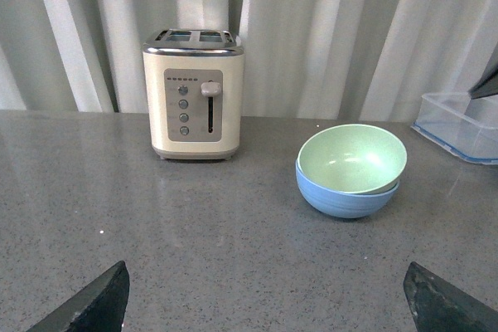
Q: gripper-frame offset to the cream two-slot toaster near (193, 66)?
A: I'd say 6.3 centimetres to the left, 0.4 centimetres up and 42.2 centimetres forward.
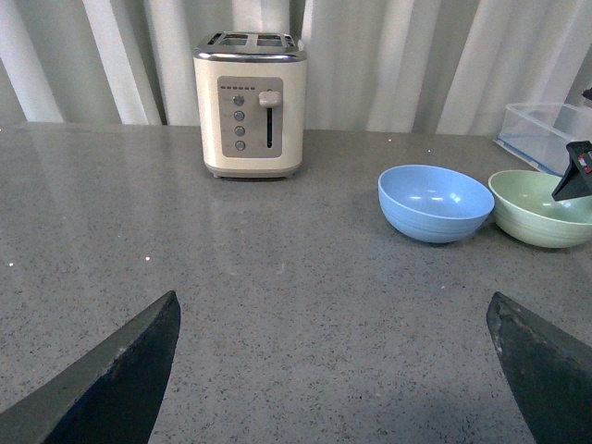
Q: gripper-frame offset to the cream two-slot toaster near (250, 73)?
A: I'd say 6.5 centimetres to the left, 0.6 centimetres up and 42.0 centimetres forward.
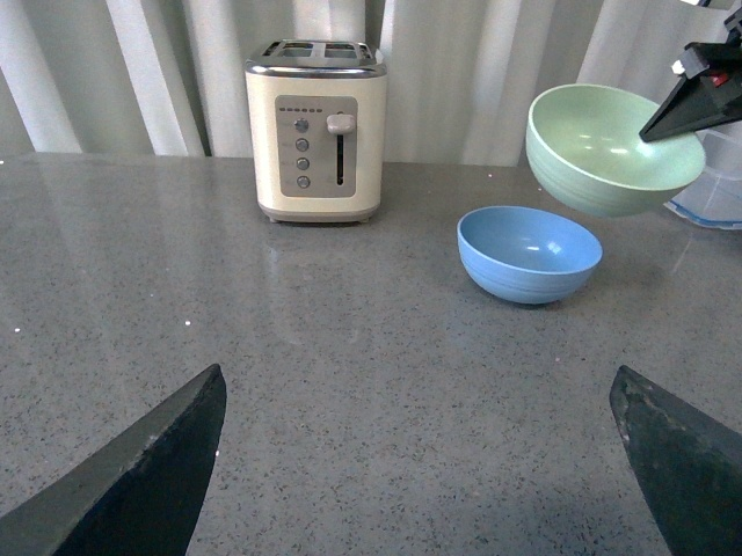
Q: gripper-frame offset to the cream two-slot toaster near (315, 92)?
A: I'd say 6.3 centimetres to the left, 0.6 centimetres up and 42.1 centimetres forward.
